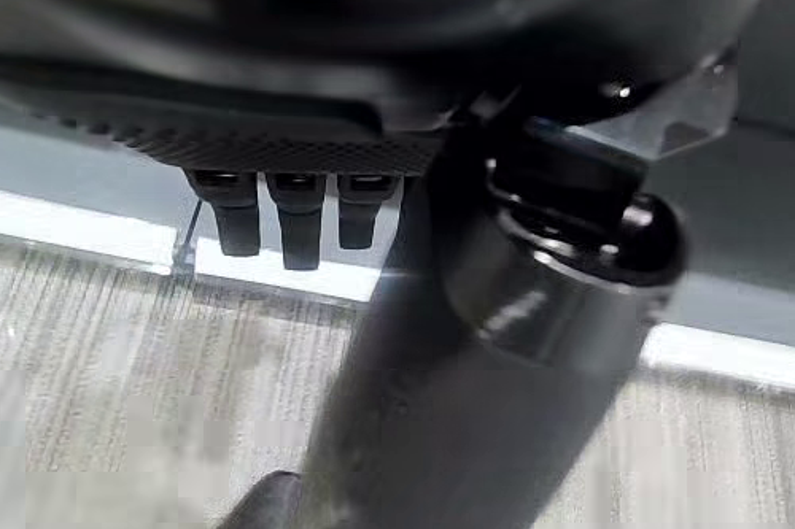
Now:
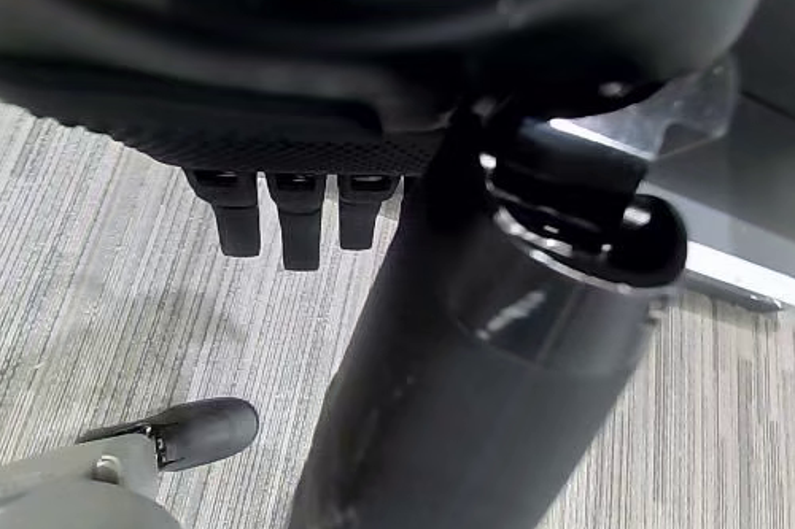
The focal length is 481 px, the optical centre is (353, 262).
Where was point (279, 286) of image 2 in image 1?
hidden
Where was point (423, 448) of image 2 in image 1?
on the gripper
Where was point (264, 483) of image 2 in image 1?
out of view
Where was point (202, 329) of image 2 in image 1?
hidden
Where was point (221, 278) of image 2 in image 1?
hidden
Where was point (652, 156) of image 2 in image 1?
on the gripper
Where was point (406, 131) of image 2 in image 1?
on the gripper
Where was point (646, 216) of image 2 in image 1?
on the gripper
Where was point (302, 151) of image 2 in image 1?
on the gripper
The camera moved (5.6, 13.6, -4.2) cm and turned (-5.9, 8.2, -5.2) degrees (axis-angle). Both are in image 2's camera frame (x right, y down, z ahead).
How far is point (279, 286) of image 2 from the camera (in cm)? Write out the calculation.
Same point in image 1: hidden, so can't triangulate
Depth by eye ~ 61.8 cm
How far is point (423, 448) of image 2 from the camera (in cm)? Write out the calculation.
Same point in image 1: it moves with the camera, so can't triangulate
Depth by eye ~ 6.5 cm
